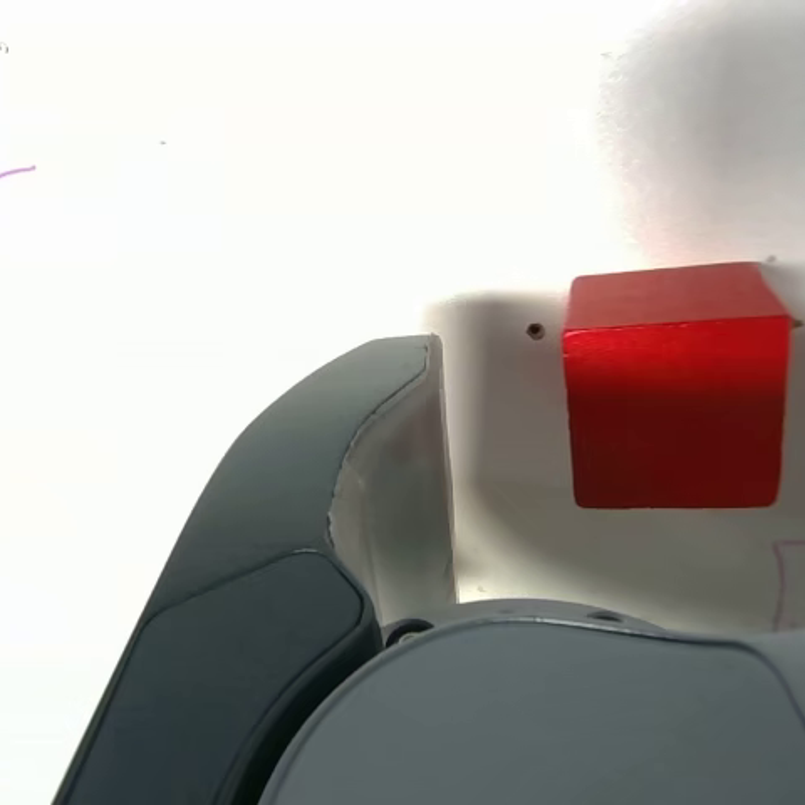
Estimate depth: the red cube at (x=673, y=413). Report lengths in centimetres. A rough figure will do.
roughly 13 centimetres

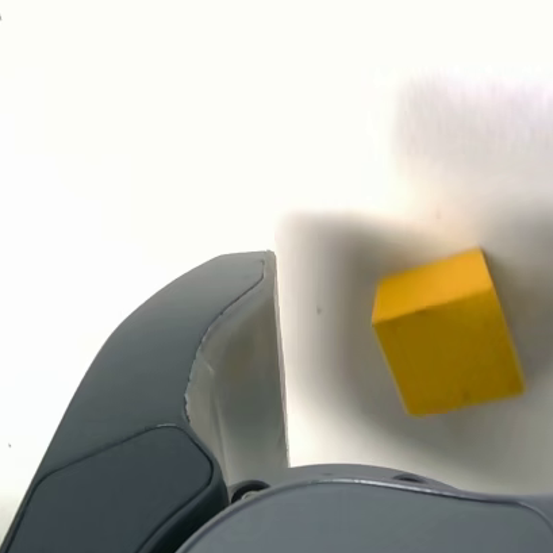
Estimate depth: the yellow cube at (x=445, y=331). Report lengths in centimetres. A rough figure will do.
roughly 18 centimetres

